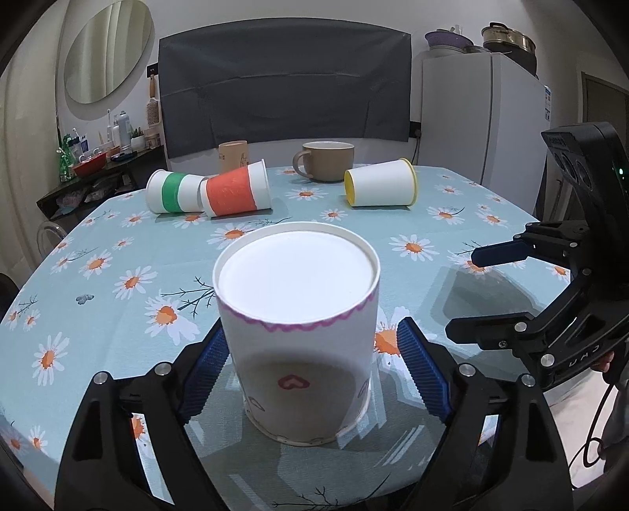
**Question:** What's the range from the camera to the green-banded cup at (169, 192)?
A. 0.298 m
B. 0.137 m
**Answer:** A

**Question:** The brown mug at (326, 160) — depth?
A. 0.179 m
B. 0.403 m
C. 0.268 m
**Answer:** B

**Question:** Which one is more distant from the lens: the tan cup at (233, 156) or the orange cup at (236, 193)?
A. the tan cup
B. the orange cup
**Answer:** A

**Question:** Compute the depth of the yellow-rimmed white cup at (381, 188) in camera coordinates.
A. 0.312 m
B. 0.048 m
C. 0.089 m
D. 0.167 m
**Answer:** A

**Question:** What's the camera depth reading for the spot at (238, 215)?
A. 0.548 m
B. 0.109 m
C. 0.320 m
D. 0.186 m
**Answer:** C

**Question:** Could you estimate how far the spot at (439, 287) is from the camera?
A. 0.197 m
B. 0.746 m
C. 0.383 m
D. 0.101 m
**Answer:** A

**Question:** Q: distance between the green-banded cup at (169, 192) and the tan cup at (233, 156)?
A. 0.292 m
B. 0.083 m
C. 0.192 m
D. 0.126 m
**Answer:** D

**Question:** Let me know how far beyond the spot at (108, 237) the spot at (236, 140) sits along the viewing direction.
A. 0.359 m
B. 0.199 m
C. 0.650 m
**Answer:** C

